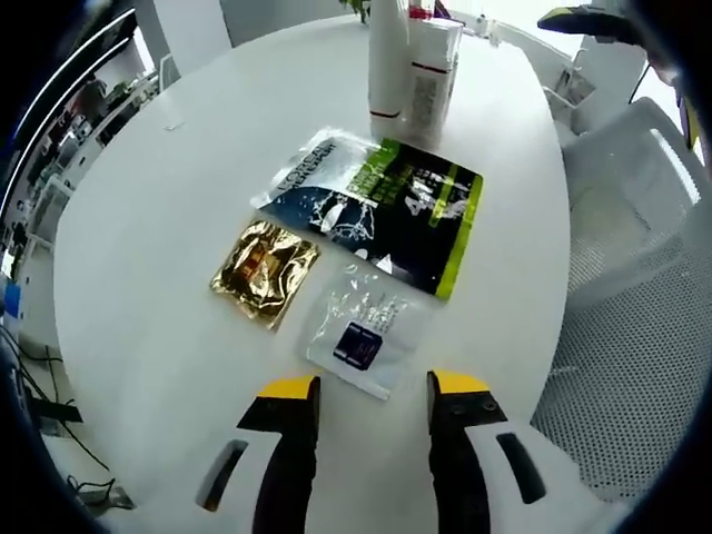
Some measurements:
distance camera pixel x=241, y=305
(1) 29 cm
(2) 14 cm
(3) 7 cm
=> (2) 14 cm
distance camera pixel x=476, y=92
(1) 57 cm
(2) 12 cm
(3) 125 cm
(4) 26 cm
=> (4) 26 cm
distance camera pixel x=277, y=161
(1) 19 cm
(2) 5 cm
(3) 10 cm
(4) 3 cm
=> (1) 19 cm
distance camera pixel x=431, y=209
(1) 16 cm
(2) 8 cm
(3) 33 cm
(4) 4 cm
=> (1) 16 cm
distance camera pixel x=451, y=201
(1) 17 cm
(2) 35 cm
(3) 75 cm
(4) 158 cm
=> (1) 17 cm
distance camera pixel x=404, y=286
(1) 14 cm
(2) 9 cm
(3) 23 cm
(4) 6 cm
=> (1) 14 cm
Pixel x=366, y=377 from pixel x=476, y=92, distance?
(1) 75 cm
(2) 40 cm
(3) 22 cm
(4) 12 cm
=> (2) 40 cm
What's the camera depth reading for pixel x=366, y=377?
(1) 12 cm
(2) 19 cm
(3) 8 cm
=> (1) 12 cm
